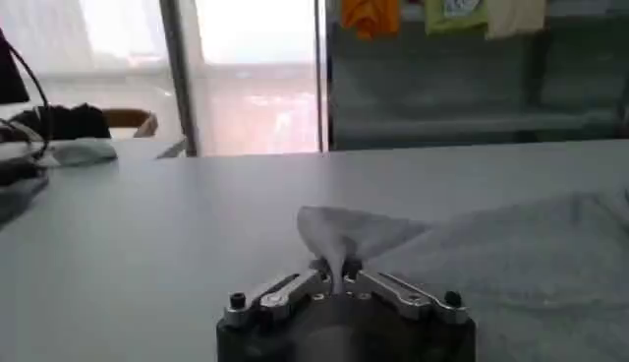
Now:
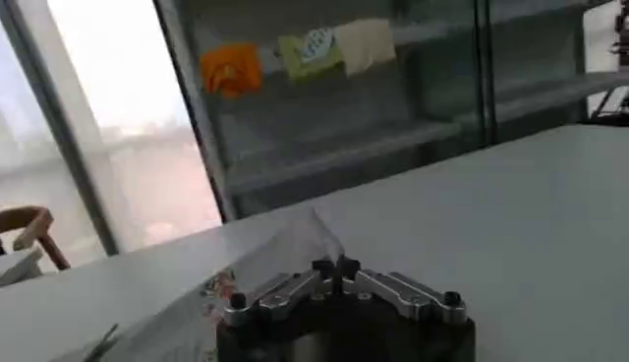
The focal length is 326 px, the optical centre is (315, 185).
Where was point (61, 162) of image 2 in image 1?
[168, 77]
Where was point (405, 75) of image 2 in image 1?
[528, 56]
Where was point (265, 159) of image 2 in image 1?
[367, 112]
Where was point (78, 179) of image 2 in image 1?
[179, 94]
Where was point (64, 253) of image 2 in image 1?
hidden
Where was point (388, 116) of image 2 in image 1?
[496, 97]
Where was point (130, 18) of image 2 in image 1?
out of view
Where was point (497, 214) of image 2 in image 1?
out of view
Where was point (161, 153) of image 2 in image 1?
[259, 87]
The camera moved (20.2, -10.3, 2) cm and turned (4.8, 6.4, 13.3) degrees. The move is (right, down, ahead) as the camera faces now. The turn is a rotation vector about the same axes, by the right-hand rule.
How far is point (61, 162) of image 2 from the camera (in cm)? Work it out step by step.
Match in image 1: (168, 77)
Lens distortion: small
Without the rotation = (168, 77) rotated by (-4.8, -6.4, -13.3) degrees = (106, 143)
Disparity in x = 106 - 61 = 45 px
Pixels from centre = 106 - 315 = -209 px
Depth = (focal length * move right - pixels from centre * move ahead) / disparity = (326 * 20.2 - (-209) * 2) / 45 = (6585.2 - (-418)) / 45 = 7003.2 / 45 = 155.6 cm
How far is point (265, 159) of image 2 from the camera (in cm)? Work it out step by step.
Match in image 1: (367, 112)
Lens distortion: small
Without the rotation = (367, 112) rotated by (-4.8, -6.4, -13.3) degrees = (315, 135)
Disparity in x = 315 - 265 = 50 px
Pixels from centre = 315 - 315 = 0 px
Depth = (focal length * move right - pixels from centre * move ahead) / disparity = (326 * 20.2 - 0 * 2) / 50 = (6585.2 - 0) / 50 = 6585.2 / 50 = 131.7 cm
